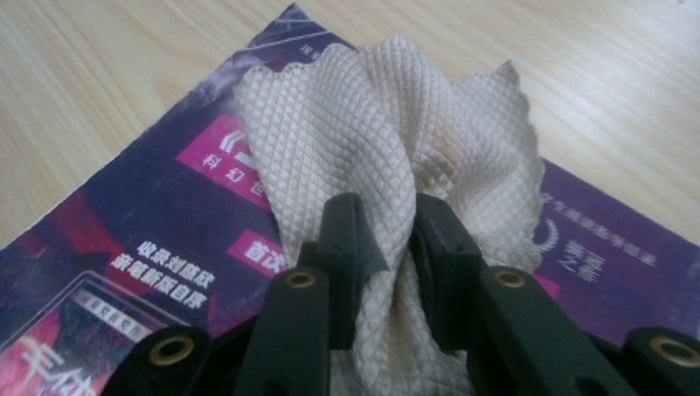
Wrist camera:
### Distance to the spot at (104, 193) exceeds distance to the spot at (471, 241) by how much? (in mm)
The gap is 48 mm.

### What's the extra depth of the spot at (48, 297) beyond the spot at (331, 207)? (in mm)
Roughly 23 mm.

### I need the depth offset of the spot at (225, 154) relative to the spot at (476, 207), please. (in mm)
About 30 mm.

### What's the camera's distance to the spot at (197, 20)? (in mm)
Its depth is about 170 mm.

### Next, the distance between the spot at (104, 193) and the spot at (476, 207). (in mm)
That's roughly 118 mm.

